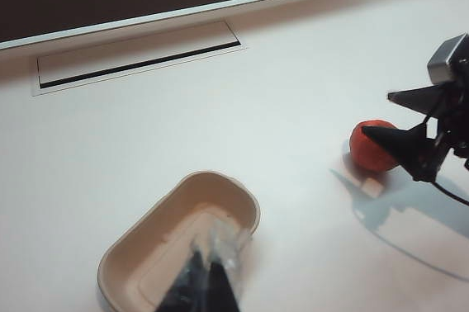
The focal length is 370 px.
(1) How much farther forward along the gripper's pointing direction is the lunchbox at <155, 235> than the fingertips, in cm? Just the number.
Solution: 26.3
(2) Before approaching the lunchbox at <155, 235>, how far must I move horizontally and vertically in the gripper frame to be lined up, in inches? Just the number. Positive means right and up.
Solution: -3.8, -10.5
